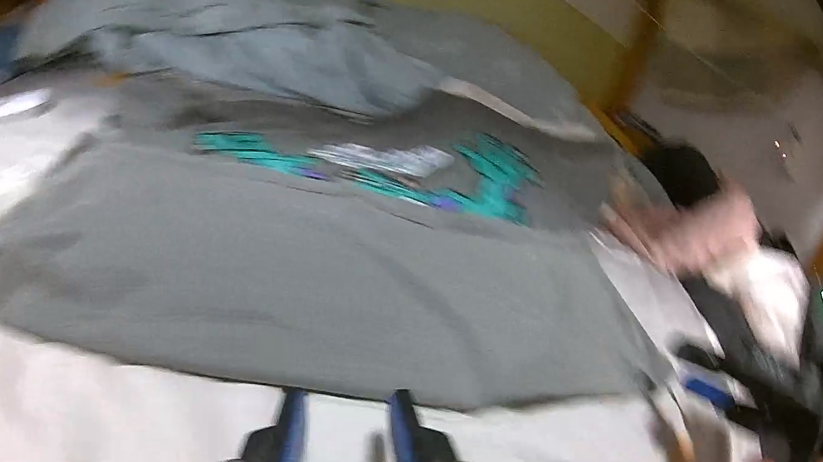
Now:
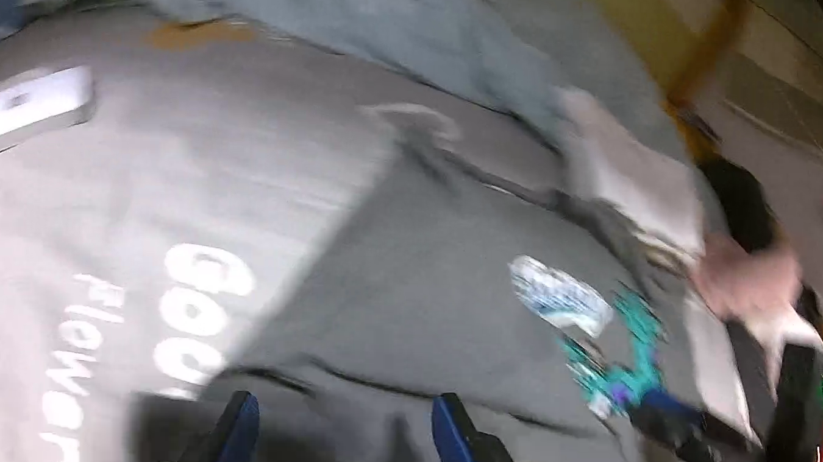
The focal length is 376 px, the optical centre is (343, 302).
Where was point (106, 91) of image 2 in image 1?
[59, 105]
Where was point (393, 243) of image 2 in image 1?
[209, 160]
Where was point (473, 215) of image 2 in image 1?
[304, 157]
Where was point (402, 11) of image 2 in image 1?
[296, 49]
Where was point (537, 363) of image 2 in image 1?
[330, 230]
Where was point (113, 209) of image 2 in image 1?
[39, 149]
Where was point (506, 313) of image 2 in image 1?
[304, 201]
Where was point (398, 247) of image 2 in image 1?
[212, 162]
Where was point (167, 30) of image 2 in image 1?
[114, 78]
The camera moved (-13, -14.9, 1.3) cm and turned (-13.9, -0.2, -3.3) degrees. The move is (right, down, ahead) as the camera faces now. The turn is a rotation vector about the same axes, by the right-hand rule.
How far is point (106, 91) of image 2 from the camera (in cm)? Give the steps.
Same point in image 1: (59, 105)
Lens distortion: too large to triangulate
Estimated depth ≈ 22.6 cm
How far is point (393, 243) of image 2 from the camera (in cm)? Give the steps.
Same point in image 1: (209, 160)
Lens distortion: too large to triangulate
Estimated depth ≈ 22.7 cm
